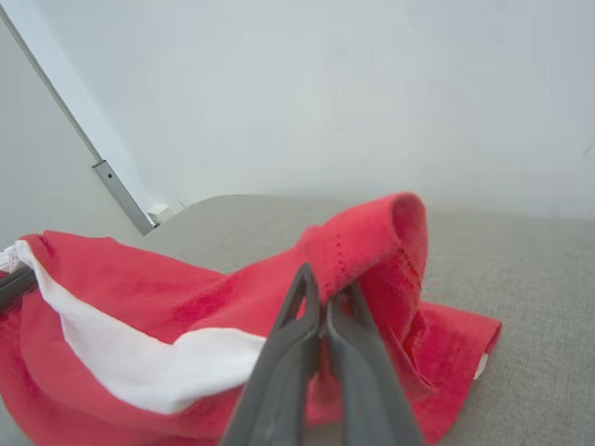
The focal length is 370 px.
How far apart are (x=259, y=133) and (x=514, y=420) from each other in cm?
60.5

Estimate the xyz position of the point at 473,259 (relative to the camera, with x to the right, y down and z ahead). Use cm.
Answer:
(13.2, 2.7, 26.2)

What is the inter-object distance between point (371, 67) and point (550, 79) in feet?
0.678

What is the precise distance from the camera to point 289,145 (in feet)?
2.139

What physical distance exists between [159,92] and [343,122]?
0.452m

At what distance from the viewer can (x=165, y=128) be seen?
2.848ft

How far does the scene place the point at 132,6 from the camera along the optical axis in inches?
27.28

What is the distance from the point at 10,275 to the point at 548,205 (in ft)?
1.709

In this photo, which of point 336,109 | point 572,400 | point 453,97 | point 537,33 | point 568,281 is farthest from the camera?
point 336,109

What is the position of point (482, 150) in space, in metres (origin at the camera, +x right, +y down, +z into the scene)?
(0.232, -0.092, 0.438)

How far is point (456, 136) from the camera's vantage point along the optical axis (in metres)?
0.448

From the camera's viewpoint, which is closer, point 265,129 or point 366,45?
point 366,45

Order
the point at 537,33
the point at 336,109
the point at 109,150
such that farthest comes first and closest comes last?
1. the point at 109,150
2. the point at 336,109
3. the point at 537,33

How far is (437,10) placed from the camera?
378 mm

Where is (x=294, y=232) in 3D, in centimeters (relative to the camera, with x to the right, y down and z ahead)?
(-0.2, 1.0, 35.5)

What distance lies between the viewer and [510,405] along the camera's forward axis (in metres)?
0.176

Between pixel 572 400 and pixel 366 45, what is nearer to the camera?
pixel 572 400

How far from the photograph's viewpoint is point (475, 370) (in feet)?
0.624

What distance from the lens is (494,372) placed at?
0.191m

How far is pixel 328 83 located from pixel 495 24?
0.232 m

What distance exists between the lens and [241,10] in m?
0.542

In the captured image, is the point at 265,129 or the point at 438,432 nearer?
the point at 438,432

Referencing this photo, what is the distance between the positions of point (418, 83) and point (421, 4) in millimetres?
86
